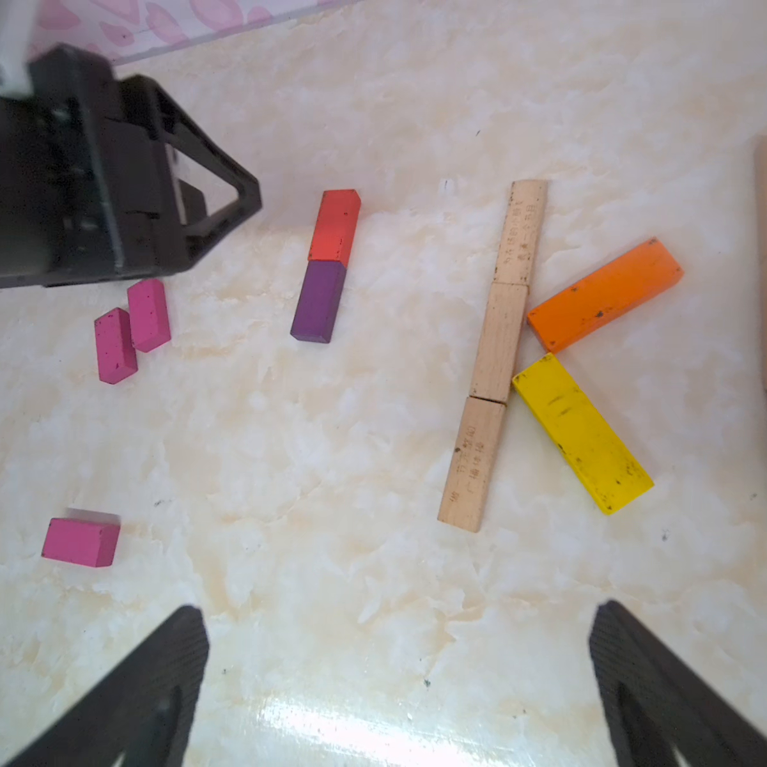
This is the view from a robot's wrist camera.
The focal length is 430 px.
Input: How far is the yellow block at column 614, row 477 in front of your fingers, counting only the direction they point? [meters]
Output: 0.133
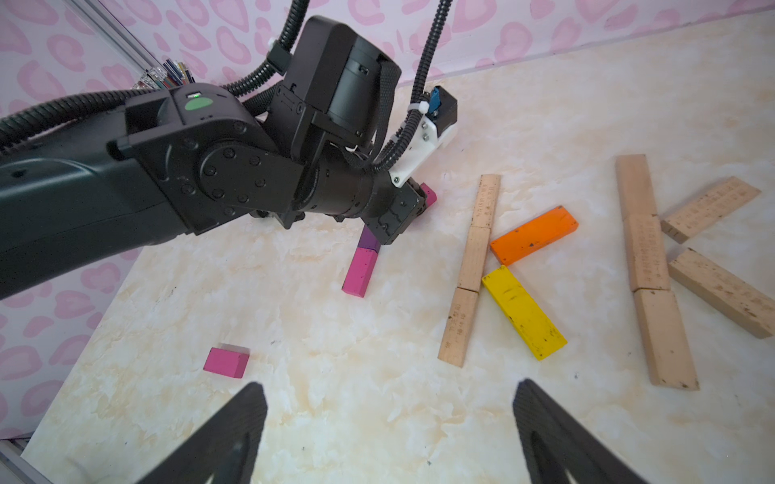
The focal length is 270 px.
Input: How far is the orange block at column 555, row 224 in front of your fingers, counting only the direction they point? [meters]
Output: 0.219
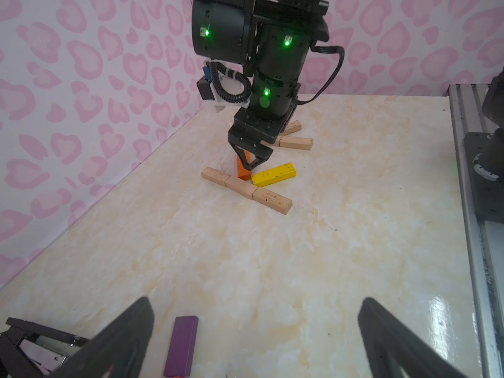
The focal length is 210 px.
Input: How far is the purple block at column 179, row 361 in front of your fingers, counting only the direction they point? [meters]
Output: 0.079
